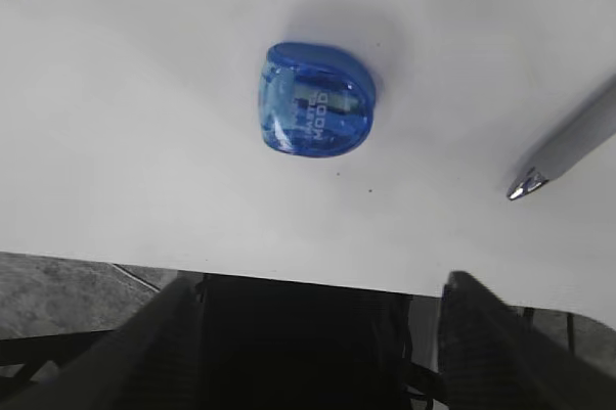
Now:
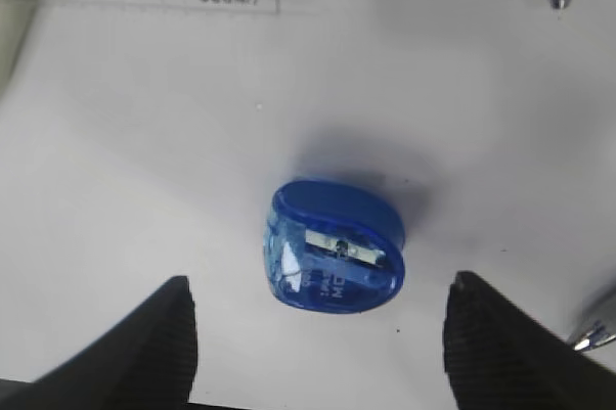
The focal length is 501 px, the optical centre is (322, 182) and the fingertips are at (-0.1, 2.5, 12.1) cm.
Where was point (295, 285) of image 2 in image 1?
[283, 130]
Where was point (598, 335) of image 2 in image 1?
[529, 183]
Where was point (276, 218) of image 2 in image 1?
[270, 67]
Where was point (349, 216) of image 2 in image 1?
[330, 65]
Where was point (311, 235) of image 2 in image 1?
[298, 85]
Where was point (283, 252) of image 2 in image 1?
[275, 98]
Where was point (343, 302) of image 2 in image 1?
[323, 146]
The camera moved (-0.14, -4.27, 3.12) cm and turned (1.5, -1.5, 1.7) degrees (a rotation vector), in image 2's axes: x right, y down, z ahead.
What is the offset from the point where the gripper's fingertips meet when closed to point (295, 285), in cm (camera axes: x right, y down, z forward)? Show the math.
Match in image 1: (283, 130)
Lens distortion: small
With the camera's turn undone = (283, 130) rotated by (-1.5, 1.5, -1.7) degrees = (295, 144)
Parallax in y = 144 - 285 = -141 px
Pixels from centre = 144 - 182 = -38 px
Depth = (focal length * move down - pixels from centre * move ahead) / parallax = (501 * (-4.27) - (-38) * 3.12) / (-141) = (-2139.27 - (-118.56)) / (-141) = -2020.71 / (-141) = 14.3 cm
Right of the camera = (x - centre x) * depth / focal length = (295 - 322) * 14.3 / 501 = -0.8 cm
Down from the camera = (y - centre y) * depth / focal length = (285 - 182) * 14.3 / 501 = 2.9 cm
Offset = (right, down, depth) - fingertips = (-0.8, 2.9, 14.3) - (-0.1, 2.5, 12.1) = (-0.7, 0.4, 2.2) cm
Would the fingertips close on that exact spot? no
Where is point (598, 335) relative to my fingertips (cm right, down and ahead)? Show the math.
Match in image 1: (529, 183)
Lens distortion: small
With the camera's turn undone = (529, 183) rotated by (-1.5, 1.5, -1.7) degrees = (545, 190)
Parallax in y = 190 - 335 = -145 px
Pixels from centre = 190 - 182 = 8 px
Depth = (focal length * move down - pixels from centre * move ahead) / parallax = (501 * (-4.27) - 8 * 3.12) / (-145) = (-2139.27 - 24.96) / (-145) = -2164.23 / (-145) = 14.9 cm
Right of the camera = (x - centre x) * depth / focal length = (598 - 322) * 14.9 / 501 = 8.2 cm
Down from the camera = (y - centre y) * depth / focal length = (335 - 182) * 14.9 / 501 = 4.6 cm
Offset = (right, down, depth) - fingertips = (8.2, 4.6, 14.9) - (-0.1, 2.5, 12.1) = (8.3, 2.1, 2.8) cm
Would the fingertips close on that exact spot? no
